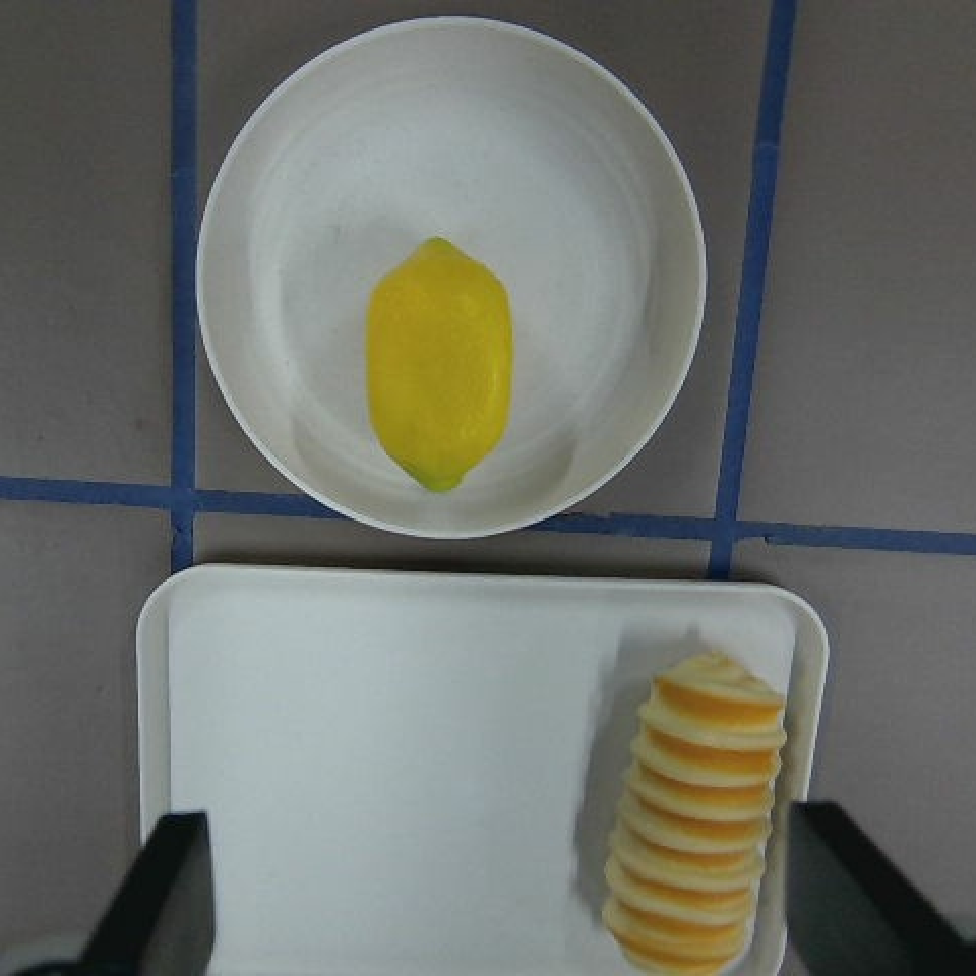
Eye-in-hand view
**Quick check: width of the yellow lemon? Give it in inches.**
Approx. 2.1 inches

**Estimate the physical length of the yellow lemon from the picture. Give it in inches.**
Approx. 3.7 inches

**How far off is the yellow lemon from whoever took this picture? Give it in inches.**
Approx. 13.1 inches

